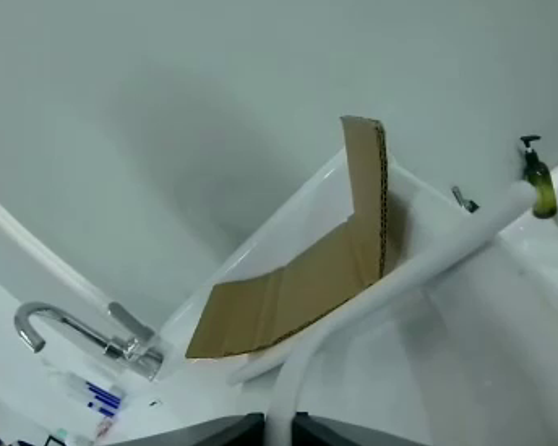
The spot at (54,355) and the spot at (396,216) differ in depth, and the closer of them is the spot at (396,216).
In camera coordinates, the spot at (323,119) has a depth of 462 mm.
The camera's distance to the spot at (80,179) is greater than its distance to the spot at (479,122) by 95 mm.
